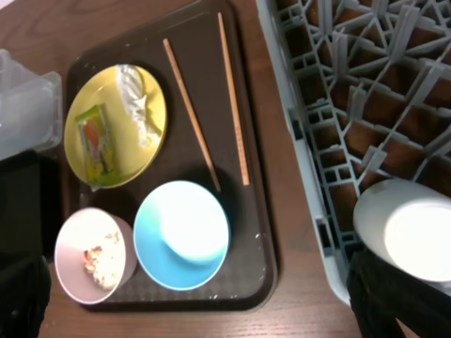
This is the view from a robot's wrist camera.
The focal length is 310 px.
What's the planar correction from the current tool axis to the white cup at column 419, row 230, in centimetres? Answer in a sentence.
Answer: Aligning the claw with the white cup at column 419, row 230 in the tool frame takes 15 centimetres right and 5 centimetres down.
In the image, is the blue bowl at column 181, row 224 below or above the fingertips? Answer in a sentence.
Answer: The blue bowl at column 181, row 224 appears above the fingertips in the image.
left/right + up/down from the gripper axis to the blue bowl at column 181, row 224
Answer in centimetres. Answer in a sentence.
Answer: To line the gripper up with the blue bowl at column 181, row 224 in its own frame, it should move 2 centimetres left and 15 centimetres down.
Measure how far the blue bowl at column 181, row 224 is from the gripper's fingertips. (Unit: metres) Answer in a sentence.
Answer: The gap from the gripper tips to the blue bowl at column 181, row 224 is around 0.29 metres.
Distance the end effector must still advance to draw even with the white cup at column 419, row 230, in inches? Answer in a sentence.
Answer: Counting only the direction the gripper points, the white cup at column 419, row 230 is ahead of the jaw tips by 4 inches.
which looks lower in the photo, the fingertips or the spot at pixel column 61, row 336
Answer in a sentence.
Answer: In the photo, the spot at pixel column 61, row 336 appears lower than the fingertips.
